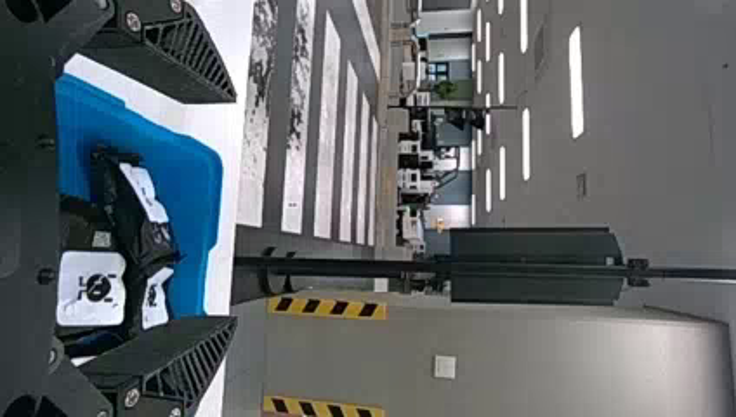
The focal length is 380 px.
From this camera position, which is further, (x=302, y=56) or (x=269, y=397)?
(x=302, y=56)

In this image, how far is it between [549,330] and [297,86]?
247.4 centimetres

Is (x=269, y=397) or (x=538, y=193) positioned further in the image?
(x=538, y=193)

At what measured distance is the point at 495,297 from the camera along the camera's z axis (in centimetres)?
170.0

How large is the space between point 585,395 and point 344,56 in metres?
3.995

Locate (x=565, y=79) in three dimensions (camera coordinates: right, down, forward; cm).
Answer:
(246.1, -164.7, 482.7)

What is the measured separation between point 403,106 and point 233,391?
6.145 metres

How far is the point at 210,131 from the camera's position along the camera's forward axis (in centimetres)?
58.7

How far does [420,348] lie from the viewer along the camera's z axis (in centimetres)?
231.4

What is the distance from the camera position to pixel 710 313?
219.3cm

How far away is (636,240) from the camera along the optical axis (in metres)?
3.065

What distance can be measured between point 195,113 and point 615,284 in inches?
67.37

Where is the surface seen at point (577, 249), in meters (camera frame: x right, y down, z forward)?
(0.880, 0.184, 1.625)

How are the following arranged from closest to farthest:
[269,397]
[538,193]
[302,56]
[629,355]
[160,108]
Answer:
1. [160,108]
2. [629,355]
3. [269,397]
4. [302,56]
5. [538,193]

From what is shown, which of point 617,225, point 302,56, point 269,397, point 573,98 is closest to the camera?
point 269,397

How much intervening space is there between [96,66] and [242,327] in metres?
2.030

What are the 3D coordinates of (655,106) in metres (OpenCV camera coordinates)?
(2.151, -0.765, 2.857)

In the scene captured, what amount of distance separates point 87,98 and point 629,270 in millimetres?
1766

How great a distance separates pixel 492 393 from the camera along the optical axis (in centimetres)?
221.1

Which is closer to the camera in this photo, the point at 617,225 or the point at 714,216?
the point at 714,216

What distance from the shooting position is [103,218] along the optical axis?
36.0 cm

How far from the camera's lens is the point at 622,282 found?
157.6 centimetres

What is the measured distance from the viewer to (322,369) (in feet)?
7.848
